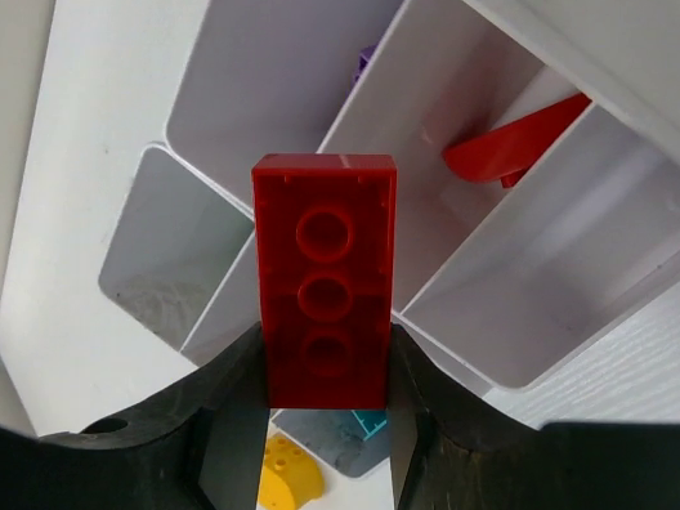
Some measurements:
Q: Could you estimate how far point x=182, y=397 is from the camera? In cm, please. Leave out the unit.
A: 8.9
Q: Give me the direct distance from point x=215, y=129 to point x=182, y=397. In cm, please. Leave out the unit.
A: 12.7
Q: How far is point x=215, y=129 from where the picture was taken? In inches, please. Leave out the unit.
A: 7.5
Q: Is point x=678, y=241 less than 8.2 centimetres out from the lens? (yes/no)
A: no
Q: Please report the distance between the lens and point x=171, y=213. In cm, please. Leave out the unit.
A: 23.0
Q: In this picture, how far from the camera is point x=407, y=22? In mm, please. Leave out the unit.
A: 138
